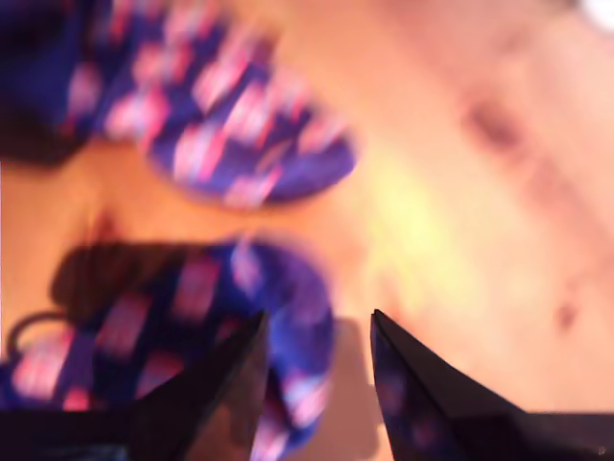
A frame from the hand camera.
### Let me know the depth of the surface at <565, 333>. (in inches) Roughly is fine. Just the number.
9

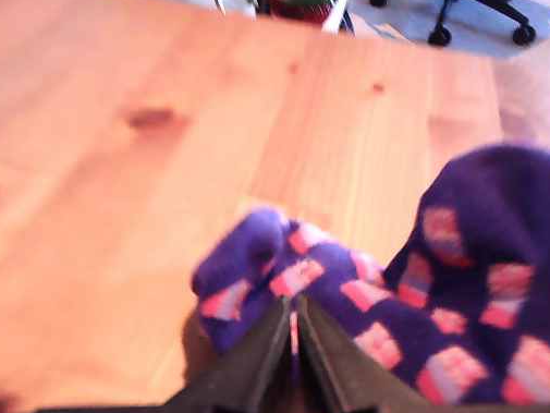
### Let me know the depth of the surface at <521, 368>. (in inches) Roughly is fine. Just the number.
6

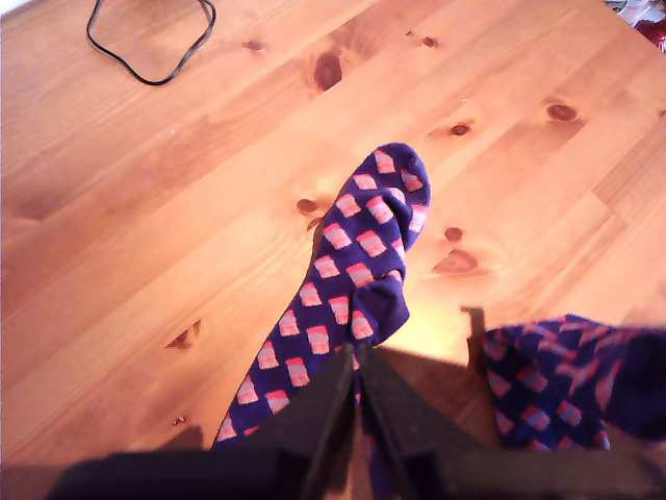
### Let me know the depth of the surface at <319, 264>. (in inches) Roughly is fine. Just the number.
14

